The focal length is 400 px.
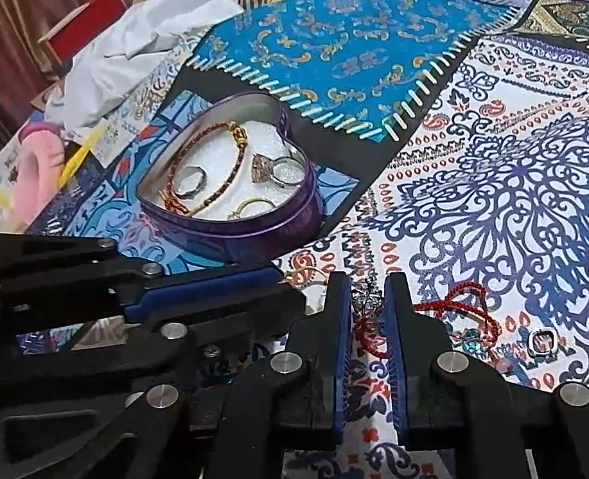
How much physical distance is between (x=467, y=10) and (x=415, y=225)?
299 millimetres

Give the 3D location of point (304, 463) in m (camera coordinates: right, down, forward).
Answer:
(0.000, 0.066, 0.103)

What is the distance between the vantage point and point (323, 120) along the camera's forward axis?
254 mm

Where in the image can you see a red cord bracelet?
[463,310]

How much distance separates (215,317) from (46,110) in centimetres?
87.1

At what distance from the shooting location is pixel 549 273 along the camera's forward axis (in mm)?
120

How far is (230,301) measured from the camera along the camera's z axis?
124 millimetres

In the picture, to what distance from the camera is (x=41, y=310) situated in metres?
0.115

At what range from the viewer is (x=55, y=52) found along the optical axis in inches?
35.77

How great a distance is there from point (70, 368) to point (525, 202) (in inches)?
6.35

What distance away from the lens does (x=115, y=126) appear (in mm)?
373

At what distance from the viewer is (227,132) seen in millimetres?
233

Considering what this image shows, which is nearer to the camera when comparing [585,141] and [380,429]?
[380,429]

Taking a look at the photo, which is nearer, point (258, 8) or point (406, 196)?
point (406, 196)

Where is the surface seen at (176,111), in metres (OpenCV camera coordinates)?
(-0.095, -0.096, 0.289)

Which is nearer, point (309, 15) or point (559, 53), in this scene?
point (559, 53)

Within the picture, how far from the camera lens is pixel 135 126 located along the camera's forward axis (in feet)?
1.145

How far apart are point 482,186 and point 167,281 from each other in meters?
0.125
